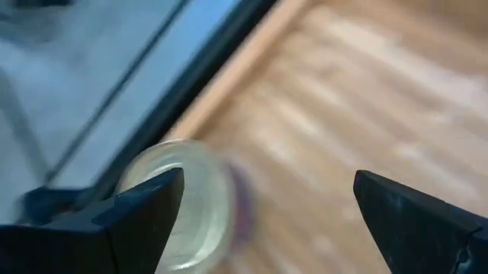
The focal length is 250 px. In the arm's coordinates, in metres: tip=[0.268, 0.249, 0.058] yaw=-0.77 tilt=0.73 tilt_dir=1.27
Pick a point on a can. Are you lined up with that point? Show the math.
Can: pixel (162, 159)
Going straight down, the gripper lands at: (297, 192)
Gap right in the picture ≈ -0.096 m
Gap up in the picture ≈ 0.026 m
Picture right, in the arm's axes = (cos(yaw), sin(yaw)) = (cos(-0.77), sin(-0.77)) = (0.718, -0.696)
Picture up, in the arm's axes = (-sin(yaw), cos(yaw)) = (0.696, 0.718)
Move = gap right × picture right + gap up × picture up = -0.096 × (0.718, -0.696) + 0.026 × (0.696, 0.718) = (-0.051, 0.085) m
Target = tip + move = (0.268, 0.249) + (-0.051, 0.085) = (0.217, 0.334) m
Length of the move = √((-0.051)² + 0.085²) = 0.099 m
Lined up (within 0.02 m)? 0.099 ≥ 0.02, so no
